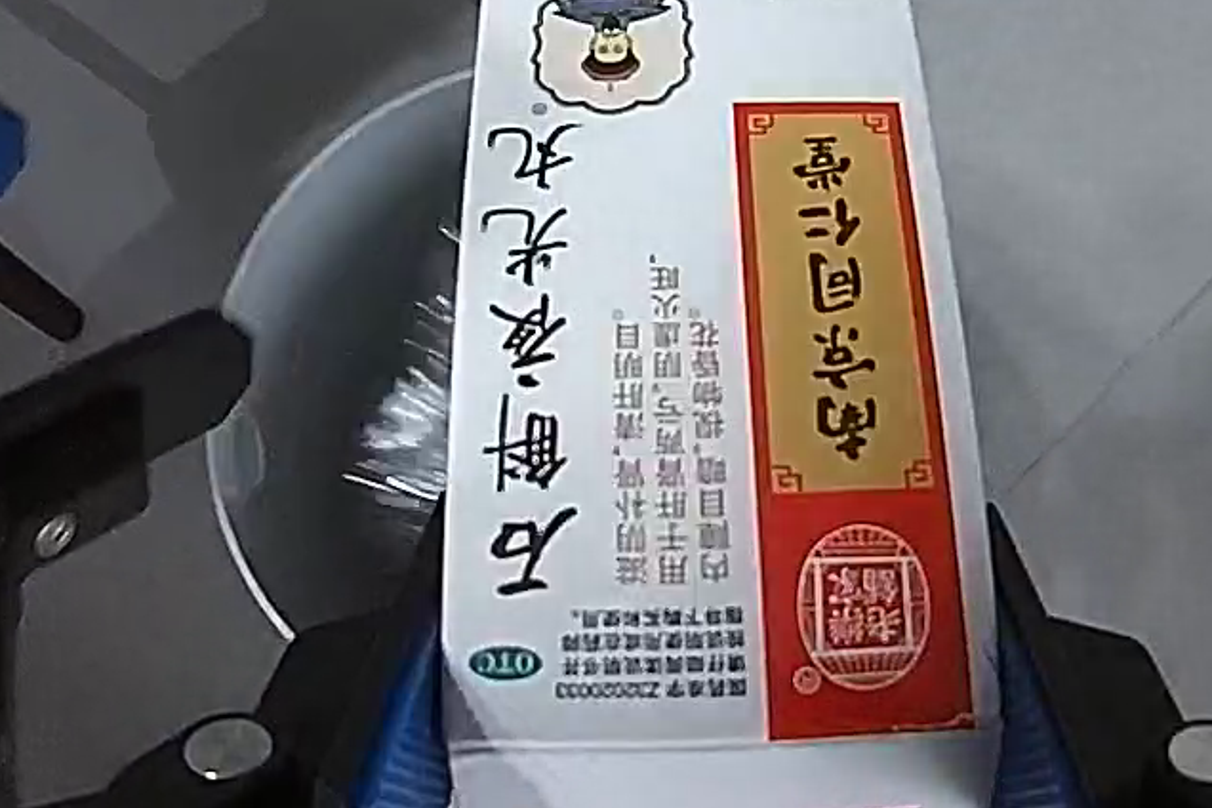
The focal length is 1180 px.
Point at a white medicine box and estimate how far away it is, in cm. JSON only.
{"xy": [700, 349], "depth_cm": 10.3}
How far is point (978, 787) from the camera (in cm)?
9.0
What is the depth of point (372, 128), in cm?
37.7
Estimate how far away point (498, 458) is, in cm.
9.8
